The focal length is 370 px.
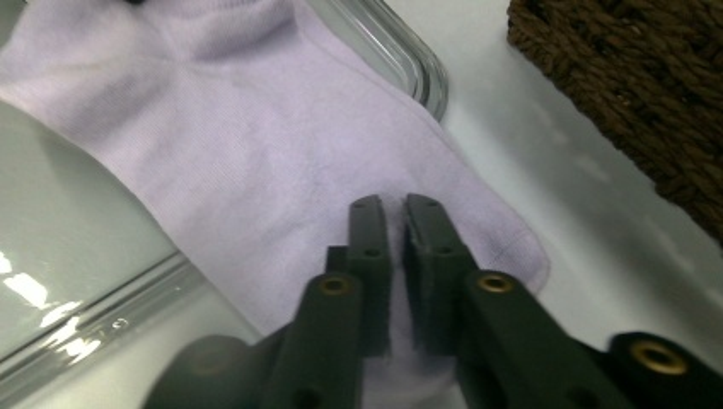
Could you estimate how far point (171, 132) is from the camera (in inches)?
4.23

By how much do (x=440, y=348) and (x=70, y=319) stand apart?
108 millimetres

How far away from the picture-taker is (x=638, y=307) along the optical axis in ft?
0.357

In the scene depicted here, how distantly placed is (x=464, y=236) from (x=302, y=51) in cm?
8.3

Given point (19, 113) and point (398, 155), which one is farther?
point (19, 113)

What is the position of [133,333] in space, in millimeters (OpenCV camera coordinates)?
(-66, 38, 107)

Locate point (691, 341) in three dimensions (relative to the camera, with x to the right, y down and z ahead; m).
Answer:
(0.095, 0.040, 0.105)

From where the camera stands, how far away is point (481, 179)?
0.109 m

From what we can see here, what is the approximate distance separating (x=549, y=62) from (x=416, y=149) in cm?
6.6

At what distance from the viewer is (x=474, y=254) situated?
3.83 inches

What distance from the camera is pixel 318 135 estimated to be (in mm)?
110

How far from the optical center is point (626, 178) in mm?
124

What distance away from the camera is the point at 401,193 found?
0.104 m

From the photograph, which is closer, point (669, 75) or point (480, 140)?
point (669, 75)

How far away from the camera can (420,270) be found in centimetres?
7.7

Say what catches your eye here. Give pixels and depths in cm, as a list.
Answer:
- brown wicker basket (630, 84): 11.1 cm
- lilac sock (256, 154): 10.5 cm

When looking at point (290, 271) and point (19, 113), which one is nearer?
point (290, 271)

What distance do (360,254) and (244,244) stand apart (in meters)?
0.038
